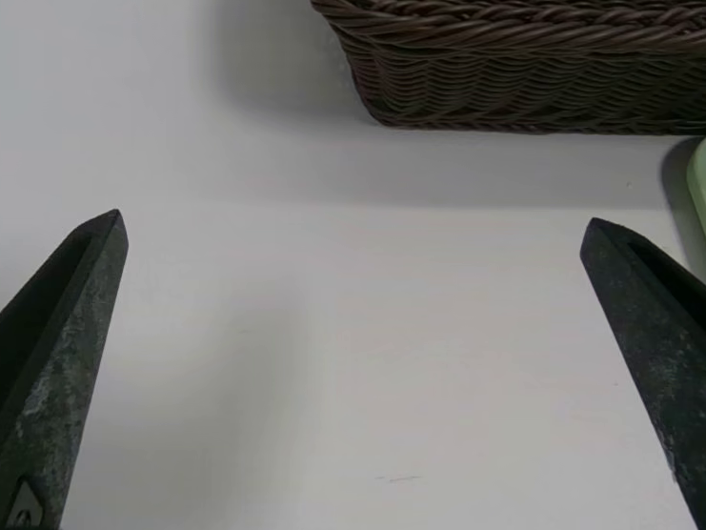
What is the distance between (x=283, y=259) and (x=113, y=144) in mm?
115

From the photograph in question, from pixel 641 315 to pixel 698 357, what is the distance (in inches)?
0.64

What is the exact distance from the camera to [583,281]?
29.3 cm

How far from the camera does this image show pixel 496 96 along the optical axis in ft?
0.972

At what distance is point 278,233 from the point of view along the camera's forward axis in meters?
0.295

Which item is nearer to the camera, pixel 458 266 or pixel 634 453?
pixel 634 453

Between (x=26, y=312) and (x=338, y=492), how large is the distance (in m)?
0.178

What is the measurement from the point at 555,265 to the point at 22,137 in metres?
0.280

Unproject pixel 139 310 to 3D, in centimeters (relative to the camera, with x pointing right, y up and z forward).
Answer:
(-9.6, -2.0, 27.0)

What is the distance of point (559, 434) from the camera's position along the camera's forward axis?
0.844 ft

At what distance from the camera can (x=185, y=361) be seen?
26.0 centimetres

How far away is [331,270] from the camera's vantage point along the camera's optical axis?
28.7cm

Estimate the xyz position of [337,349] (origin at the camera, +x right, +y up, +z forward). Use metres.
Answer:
(-0.007, -0.037, 0.268)

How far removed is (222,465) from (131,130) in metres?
0.184

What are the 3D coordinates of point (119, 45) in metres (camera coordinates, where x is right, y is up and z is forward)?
(-0.138, 0.130, 0.350)

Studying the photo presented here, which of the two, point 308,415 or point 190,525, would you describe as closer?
point 190,525

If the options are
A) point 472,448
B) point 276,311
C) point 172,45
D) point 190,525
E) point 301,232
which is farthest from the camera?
point 172,45

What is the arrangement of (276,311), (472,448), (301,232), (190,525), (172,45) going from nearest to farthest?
(190,525) → (472,448) → (276,311) → (301,232) → (172,45)

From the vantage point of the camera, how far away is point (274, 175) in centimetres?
31.1

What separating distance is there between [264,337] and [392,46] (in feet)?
0.433

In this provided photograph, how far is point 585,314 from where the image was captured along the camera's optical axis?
0.285 m

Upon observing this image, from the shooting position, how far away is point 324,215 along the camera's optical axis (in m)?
0.301

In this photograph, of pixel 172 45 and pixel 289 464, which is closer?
pixel 289 464
